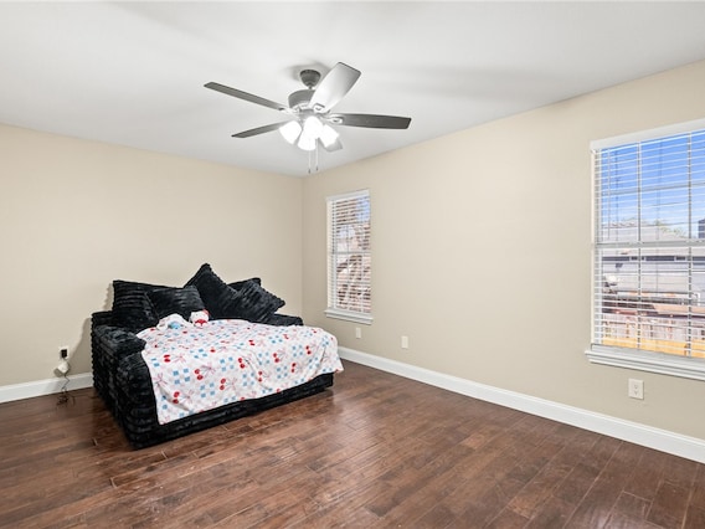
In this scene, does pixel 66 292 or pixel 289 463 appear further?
pixel 66 292

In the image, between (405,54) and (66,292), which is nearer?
(405,54)

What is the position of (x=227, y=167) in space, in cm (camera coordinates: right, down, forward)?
(-162, -127, 491)

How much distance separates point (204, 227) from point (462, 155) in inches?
124

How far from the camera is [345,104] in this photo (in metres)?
2.97

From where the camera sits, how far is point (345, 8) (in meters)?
1.84

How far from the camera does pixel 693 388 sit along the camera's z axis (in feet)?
7.79

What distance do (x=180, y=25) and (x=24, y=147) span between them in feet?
8.76

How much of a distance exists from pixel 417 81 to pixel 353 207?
2399 millimetres

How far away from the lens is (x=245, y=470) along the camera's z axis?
230 cm

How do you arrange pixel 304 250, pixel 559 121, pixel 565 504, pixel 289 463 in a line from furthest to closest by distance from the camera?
pixel 304 250 > pixel 559 121 > pixel 289 463 > pixel 565 504

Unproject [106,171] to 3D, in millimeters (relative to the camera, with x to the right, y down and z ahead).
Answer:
(-2590, -972, 3982)

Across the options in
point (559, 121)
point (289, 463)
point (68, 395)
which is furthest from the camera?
point (68, 395)

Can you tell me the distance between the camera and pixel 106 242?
13.1ft

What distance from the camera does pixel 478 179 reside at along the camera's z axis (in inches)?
137

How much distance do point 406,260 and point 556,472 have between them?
7.83 feet

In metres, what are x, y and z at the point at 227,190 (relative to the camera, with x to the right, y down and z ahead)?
(-1.62, -0.96, 4.91)

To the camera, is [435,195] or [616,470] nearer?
[616,470]

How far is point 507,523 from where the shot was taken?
5.99 ft

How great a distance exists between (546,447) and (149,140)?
14.6 ft

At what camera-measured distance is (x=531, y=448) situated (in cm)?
254

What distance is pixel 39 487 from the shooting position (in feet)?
6.94

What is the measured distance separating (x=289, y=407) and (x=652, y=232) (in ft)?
10.1
